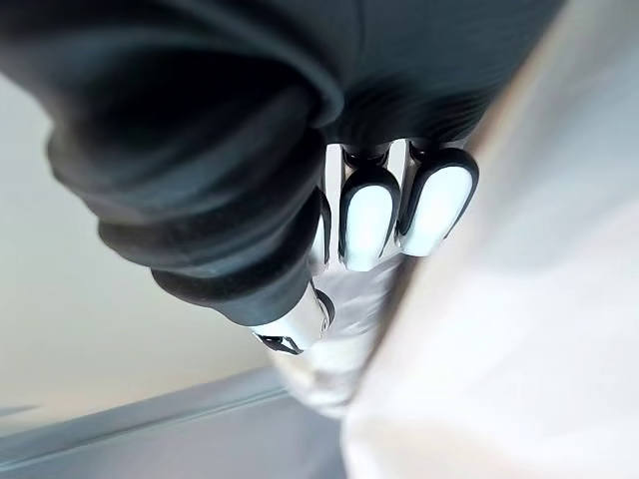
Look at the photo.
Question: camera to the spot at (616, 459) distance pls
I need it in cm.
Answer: 16.0 cm

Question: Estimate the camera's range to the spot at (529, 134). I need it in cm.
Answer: 13.0 cm

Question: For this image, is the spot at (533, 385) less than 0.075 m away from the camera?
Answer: No

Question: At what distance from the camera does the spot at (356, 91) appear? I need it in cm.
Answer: 6.2 cm

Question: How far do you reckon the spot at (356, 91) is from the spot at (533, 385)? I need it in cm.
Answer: 20.8 cm

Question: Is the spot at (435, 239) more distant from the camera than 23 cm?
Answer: No

